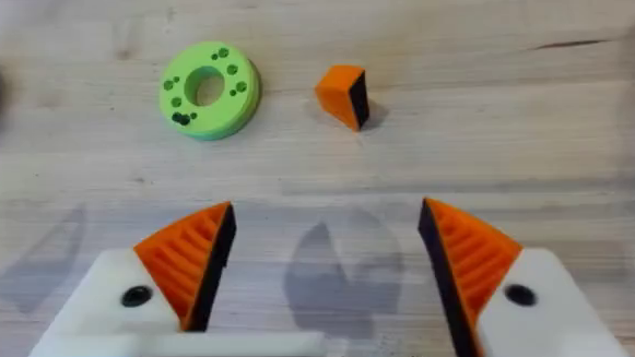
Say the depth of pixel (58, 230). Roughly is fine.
37 cm
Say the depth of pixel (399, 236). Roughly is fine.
32 cm
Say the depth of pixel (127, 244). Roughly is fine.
36 cm
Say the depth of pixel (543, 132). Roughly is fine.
32 cm
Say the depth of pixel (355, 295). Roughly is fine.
32 cm
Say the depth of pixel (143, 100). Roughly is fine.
38 cm
